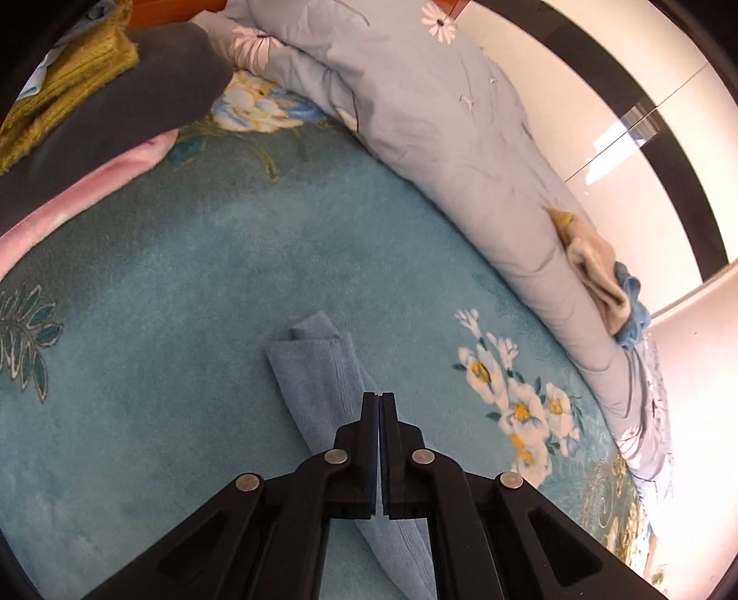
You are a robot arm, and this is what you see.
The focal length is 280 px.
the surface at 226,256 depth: 162 mm.
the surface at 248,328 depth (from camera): 152 mm.
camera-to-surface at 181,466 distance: 103 mm.
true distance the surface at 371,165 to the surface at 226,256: 202 mm.
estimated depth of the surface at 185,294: 139 mm.
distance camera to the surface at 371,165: 281 mm.
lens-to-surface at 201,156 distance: 181 mm.
